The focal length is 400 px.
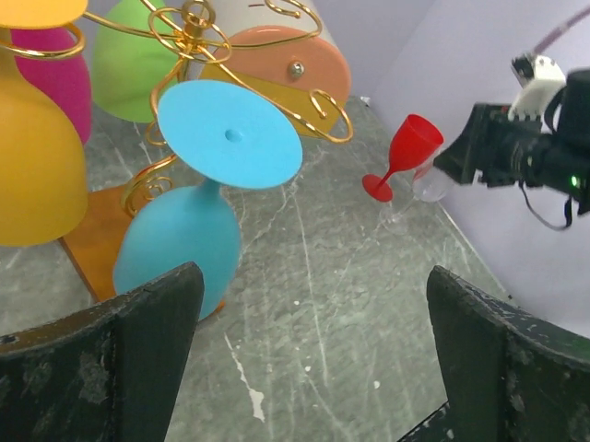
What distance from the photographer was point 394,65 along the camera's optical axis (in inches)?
39.71

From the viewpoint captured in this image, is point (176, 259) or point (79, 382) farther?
point (176, 259)

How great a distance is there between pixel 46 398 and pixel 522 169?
467 mm

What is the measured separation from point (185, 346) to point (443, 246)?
0.76 m

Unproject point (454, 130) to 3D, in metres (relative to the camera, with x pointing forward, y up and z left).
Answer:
(0.902, 0.213, -0.375)

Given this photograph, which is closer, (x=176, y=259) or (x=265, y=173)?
(x=265, y=173)

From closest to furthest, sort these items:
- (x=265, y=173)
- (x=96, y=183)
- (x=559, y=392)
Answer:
(x=559, y=392), (x=265, y=173), (x=96, y=183)

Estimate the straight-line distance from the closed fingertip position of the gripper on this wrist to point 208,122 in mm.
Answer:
102

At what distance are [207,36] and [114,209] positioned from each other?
1.004 ft

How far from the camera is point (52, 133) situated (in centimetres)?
25.9

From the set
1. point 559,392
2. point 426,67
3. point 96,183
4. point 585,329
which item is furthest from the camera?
point 426,67

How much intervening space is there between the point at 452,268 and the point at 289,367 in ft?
1.41

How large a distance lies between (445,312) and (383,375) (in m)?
0.48

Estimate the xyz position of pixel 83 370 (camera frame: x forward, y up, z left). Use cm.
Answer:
(8.0, -2.9, 4.1)

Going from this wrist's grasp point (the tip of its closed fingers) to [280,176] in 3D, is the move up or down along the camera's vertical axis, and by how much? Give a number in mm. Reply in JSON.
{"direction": "up", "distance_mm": 41}

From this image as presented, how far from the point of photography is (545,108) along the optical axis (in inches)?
16.68

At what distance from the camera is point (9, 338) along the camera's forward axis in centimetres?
8.7

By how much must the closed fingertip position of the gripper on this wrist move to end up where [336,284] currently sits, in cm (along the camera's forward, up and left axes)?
(47.6, -8.1, -6.0)

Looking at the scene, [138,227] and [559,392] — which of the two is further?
[138,227]

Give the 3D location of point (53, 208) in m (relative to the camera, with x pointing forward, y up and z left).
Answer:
(0.282, 0.008, 0.163)

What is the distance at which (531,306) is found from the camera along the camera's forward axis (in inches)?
32.27

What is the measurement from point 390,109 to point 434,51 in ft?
0.60

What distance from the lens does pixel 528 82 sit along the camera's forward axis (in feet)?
1.37

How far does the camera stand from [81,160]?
29.0cm

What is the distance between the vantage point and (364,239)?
0.71m

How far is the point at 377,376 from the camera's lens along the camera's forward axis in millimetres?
552

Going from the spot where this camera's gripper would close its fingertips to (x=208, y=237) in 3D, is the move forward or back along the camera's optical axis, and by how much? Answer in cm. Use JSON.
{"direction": "forward", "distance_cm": 10.7}
